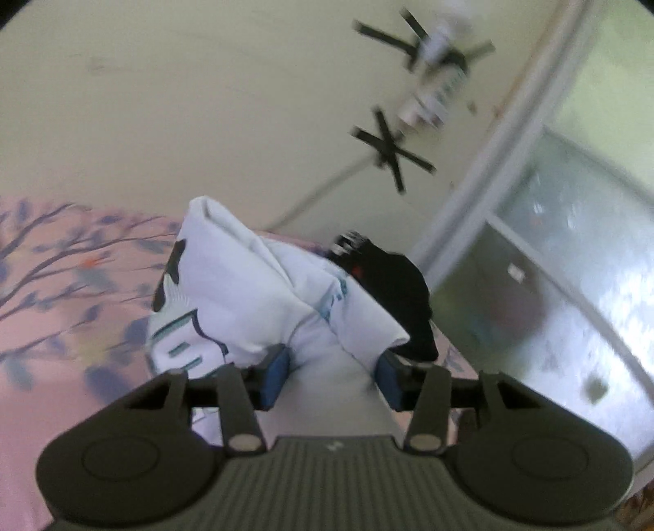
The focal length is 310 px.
Q: How long would a straight line from the spot at x=386, y=291 to the spot at x=592, y=267 be? I need it in centimeters. Roughly is fine.
A: About 43cm.
Q: Please report the distance between the lens and the spot at x=567, y=179. I need it in centimeters. Roughly is fine.
A: Approximately 49cm.
Q: Find the distance between the spot at x=254, y=66 and the camera. I need it in centimeters. Roughly is fine.
A: Roughly 33cm from the viewpoint.
Q: Find the distance between the spot at x=592, y=267 and the camera. I need it in centimeters. Roughly is fine.
A: I'd say 44cm.
Q: Is it the spot at x=476, y=344 or the spot at x=138, y=504 that's closer to the camera?
A: The closer one is the spot at x=138, y=504.
Q: Is the spot at x=517, y=179 nearer to the point the photo was taken from than the spot at x=386, y=291? (yes/no)
A: No.
